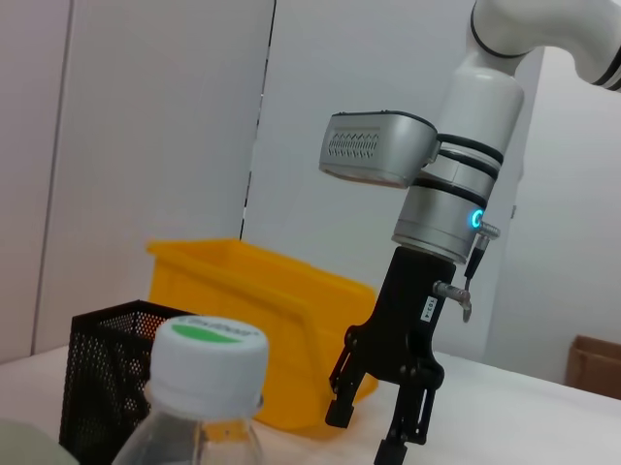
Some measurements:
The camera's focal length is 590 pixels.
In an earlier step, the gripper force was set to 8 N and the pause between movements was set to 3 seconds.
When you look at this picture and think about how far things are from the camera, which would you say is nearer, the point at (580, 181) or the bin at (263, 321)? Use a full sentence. Of the point at (580, 181) and the bin at (263, 321), the one in front from the camera's view is the bin at (263, 321).
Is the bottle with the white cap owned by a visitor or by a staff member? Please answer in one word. Unknown
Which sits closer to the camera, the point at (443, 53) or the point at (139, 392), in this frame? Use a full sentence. Of the two, the point at (443, 53) and the point at (139, 392), the one nearest the camera is the point at (139, 392).
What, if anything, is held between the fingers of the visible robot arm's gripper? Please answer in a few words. Nothing; it is empty.
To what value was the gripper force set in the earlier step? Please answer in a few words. 8 N
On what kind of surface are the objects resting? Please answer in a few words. A white tabletop.
